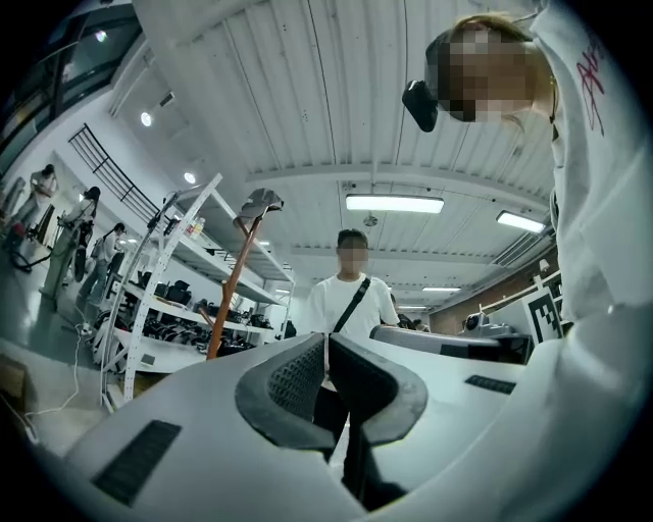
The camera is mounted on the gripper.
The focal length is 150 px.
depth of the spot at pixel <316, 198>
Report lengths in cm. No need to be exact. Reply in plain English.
In this image, the depth of the spot at pixel <316, 198> is roughly 218 centimeters.
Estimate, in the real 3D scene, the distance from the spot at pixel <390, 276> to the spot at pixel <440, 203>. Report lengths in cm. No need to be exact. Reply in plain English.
The spot at pixel <390, 276> and the spot at pixel <440, 203> are 313 centimeters apart.
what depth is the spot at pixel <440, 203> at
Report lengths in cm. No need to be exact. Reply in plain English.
The camera is separated from the spot at pixel <440, 203> by 150 centimeters.
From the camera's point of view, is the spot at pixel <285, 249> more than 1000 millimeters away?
Yes.
